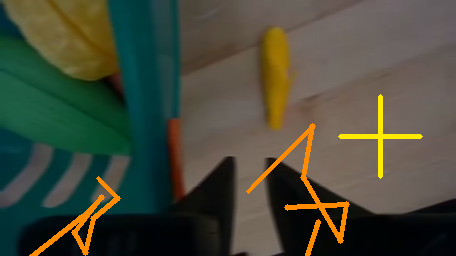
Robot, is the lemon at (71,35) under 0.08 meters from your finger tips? No.
